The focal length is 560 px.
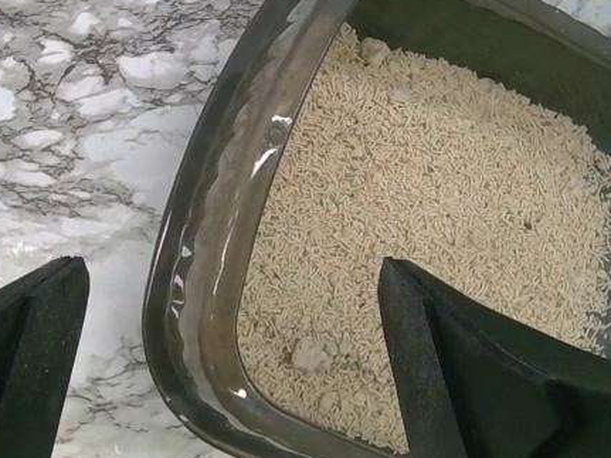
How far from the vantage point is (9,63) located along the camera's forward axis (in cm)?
29.6

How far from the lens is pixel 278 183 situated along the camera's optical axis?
306 mm

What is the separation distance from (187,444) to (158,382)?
3.24 inches

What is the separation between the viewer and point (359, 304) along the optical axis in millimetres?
322

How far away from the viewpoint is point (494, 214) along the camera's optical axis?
34.1 centimetres

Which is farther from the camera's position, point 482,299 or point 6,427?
point 482,299

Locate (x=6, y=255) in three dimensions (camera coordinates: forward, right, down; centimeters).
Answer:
(29.0, -16.3, 1.5)

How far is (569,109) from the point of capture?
346 mm

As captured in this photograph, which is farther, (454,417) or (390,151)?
(390,151)

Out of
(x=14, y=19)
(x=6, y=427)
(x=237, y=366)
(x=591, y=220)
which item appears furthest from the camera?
(x=591, y=220)

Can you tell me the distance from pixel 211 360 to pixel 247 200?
60mm

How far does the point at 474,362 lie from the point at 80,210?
0.856ft

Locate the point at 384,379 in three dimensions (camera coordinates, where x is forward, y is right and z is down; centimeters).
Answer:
(32.6, 4.5, 8.5)

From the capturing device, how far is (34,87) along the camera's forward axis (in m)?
0.30

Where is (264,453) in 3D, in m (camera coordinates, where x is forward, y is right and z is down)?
(0.226, -0.017, 0.090)

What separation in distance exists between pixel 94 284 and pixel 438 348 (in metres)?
0.24

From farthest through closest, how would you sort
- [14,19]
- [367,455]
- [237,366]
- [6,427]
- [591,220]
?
[591,220]
[14,19]
[367,455]
[237,366]
[6,427]

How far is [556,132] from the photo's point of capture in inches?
14.16

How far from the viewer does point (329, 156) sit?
32.2 cm

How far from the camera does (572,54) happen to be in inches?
10.92

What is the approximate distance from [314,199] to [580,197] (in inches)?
6.81

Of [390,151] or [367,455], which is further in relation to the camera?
[390,151]

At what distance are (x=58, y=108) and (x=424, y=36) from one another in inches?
8.26
